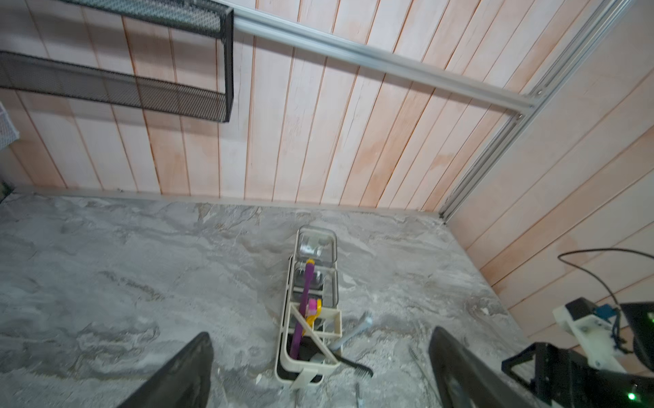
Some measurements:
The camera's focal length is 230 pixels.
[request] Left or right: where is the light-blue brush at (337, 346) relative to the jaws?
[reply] right
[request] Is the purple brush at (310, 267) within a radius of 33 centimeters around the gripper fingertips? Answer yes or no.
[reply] yes
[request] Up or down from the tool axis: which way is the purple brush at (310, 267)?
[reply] down
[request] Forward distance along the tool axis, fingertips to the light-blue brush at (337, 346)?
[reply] 13.6 centimeters
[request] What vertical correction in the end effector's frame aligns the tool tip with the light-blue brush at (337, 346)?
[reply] down 20.8 centimeters
